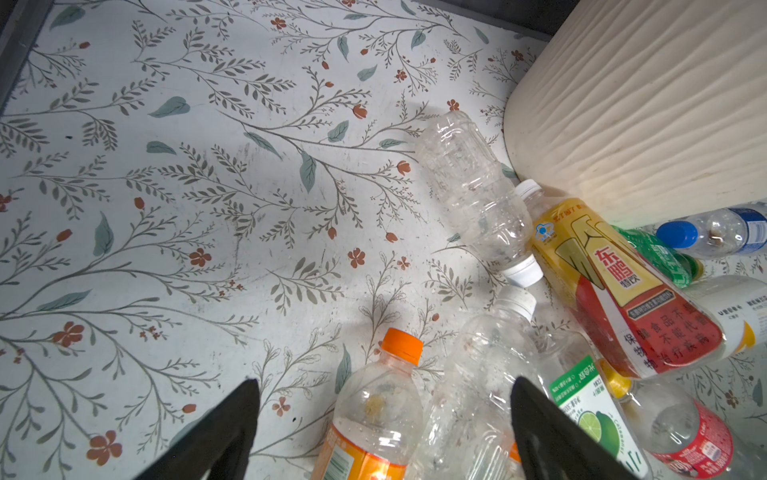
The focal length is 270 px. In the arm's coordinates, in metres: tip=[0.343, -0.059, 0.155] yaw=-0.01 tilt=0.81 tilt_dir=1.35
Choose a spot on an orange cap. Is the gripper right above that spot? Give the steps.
Orange cap: pixel (400, 344)
Going straight down, the gripper lands at: (343, 361)
Offset right in the image ≈ 0.038 m
Offset up in the image ≈ 0.014 m
Image right, in the arm's axes = (cos(yaw), sin(yaw)) = (cos(-0.01), sin(-0.01)) = (1.000, -0.010)
Image up, in the arm's axes = (-sin(yaw), cos(yaw)) = (0.010, 1.000)
Move = offset right × image right + offset up × image up = 0.038 × (1.000, -0.010) + 0.014 × (0.010, 1.000) = (0.038, 0.014) m
Target = tip + move = (0.343, -0.059) + (0.038, 0.014) = (0.381, -0.045) m
Distance to move = √(0.038² + 0.014²) = 0.040 m
Lined up (within 0.02 m)? 0.040 ≥ 0.02, so no
